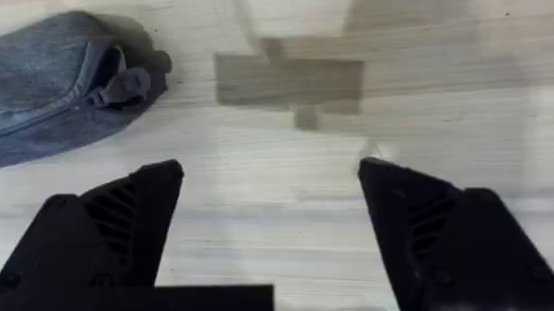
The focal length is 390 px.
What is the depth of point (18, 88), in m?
0.240
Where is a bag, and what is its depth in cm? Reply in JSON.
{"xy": [22, 91], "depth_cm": 23.8}
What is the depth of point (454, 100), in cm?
26.2
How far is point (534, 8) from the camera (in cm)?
22.6
